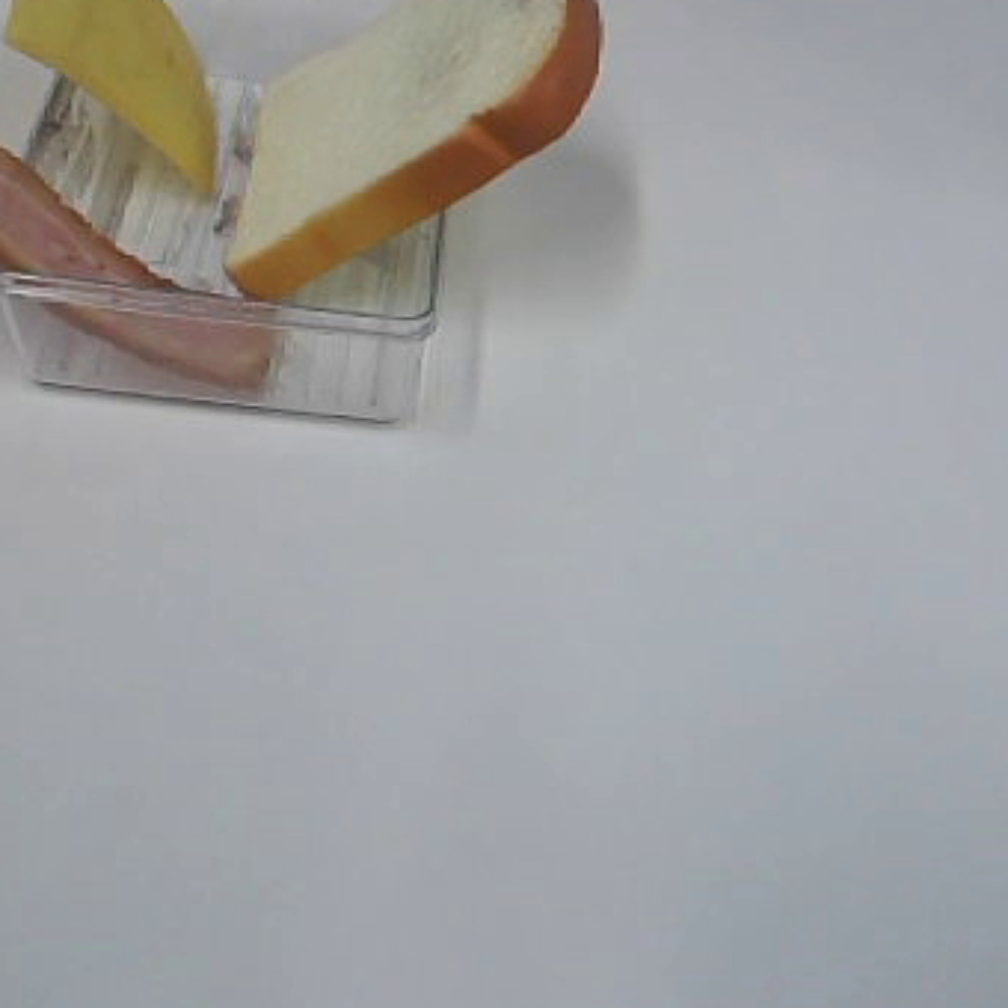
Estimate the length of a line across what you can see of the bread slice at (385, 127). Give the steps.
Physical span ≈ 13.1 cm
Endpoints: (237, 219), (594, 0)
Apparent span = √((594 - 237)² + (219 - 0)²) = 419 px
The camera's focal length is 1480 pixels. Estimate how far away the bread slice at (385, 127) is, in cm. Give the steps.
Distance = focal length · physical span / apparent span = 1480 · 13.1 / 419 = 46.3 cm
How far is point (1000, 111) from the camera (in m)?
0.590
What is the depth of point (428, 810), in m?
0.377
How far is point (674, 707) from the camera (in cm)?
40.2
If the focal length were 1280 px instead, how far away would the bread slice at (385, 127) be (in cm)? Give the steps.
Distance = focal length · physical span / apparent span = 1280 · 13.1 / 419 = 40.0 cm
